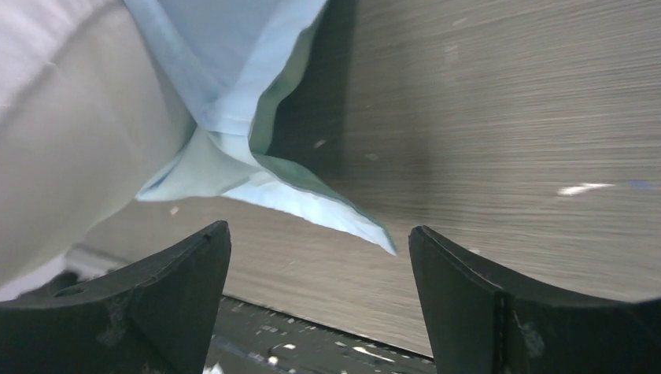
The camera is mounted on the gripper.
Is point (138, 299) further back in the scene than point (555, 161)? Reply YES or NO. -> NO
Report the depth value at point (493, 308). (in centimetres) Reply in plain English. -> The z-distance from the camera to point (493, 308) is 7.7 cm.
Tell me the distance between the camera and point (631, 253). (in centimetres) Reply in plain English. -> From the look of it, point (631, 253) is 22.5 cm from the camera.
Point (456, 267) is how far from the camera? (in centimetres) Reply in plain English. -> The distance between the lens and point (456, 267) is 9.8 cm.
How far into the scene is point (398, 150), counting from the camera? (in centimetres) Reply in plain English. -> Point (398, 150) appears at a camera distance of 31.5 cm.
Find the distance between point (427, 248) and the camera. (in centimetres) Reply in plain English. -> Point (427, 248) sits 12.5 cm from the camera.
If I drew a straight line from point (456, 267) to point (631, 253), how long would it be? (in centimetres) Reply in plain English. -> The vector from point (456, 267) to point (631, 253) has a length of 20.7 cm.
